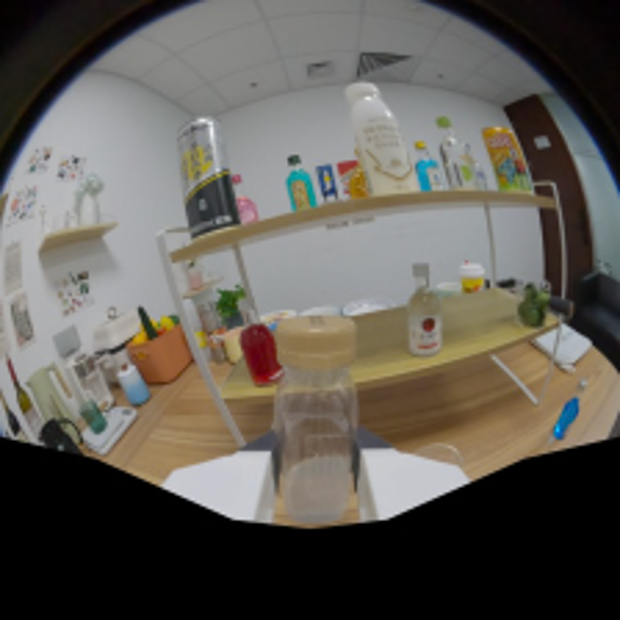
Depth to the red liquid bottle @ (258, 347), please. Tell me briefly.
Roughly 24.9 cm from the viewpoint.

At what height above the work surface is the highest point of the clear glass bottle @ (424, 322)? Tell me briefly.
Its top is 25.2 cm up.

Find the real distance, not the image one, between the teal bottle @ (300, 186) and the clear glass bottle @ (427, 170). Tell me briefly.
Best guess: 18.2 cm.

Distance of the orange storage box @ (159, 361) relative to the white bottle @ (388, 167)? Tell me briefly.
The distance is about 72.7 cm.

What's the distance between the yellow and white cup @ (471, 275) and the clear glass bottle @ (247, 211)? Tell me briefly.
~64.3 cm

